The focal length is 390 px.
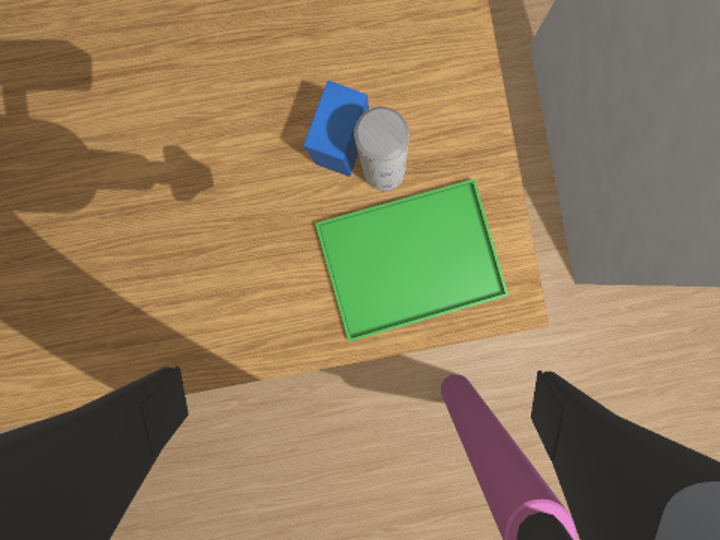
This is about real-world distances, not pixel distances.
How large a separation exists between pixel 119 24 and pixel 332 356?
0.51 m

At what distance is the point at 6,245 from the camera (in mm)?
546

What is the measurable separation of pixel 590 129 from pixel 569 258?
1.234 ft

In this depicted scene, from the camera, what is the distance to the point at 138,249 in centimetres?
53.2

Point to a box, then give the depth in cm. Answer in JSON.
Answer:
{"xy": [336, 128], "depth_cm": 44.0}

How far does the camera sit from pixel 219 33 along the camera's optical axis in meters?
0.53

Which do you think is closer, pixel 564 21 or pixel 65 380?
pixel 65 380

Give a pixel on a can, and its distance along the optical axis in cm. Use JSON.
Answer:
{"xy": [383, 147], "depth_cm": 37.2}

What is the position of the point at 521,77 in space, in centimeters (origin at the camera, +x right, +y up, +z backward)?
(48.4, 57.2, -111.2)

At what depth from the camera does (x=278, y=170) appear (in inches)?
20.42

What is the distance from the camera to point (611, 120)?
78.4cm

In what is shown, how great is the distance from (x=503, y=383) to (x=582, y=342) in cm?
26.3

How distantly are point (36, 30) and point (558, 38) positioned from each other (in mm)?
1035

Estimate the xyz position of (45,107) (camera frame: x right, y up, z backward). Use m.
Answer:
(-0.392, 0.206, -0.547)

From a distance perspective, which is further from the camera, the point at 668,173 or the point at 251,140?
the point at 668,173

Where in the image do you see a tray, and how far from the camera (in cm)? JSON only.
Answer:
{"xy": [411, 260], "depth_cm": 49.7}

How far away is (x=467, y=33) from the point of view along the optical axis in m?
0.50

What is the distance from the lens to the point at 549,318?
1085 millimetres

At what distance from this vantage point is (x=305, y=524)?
1.13 meters
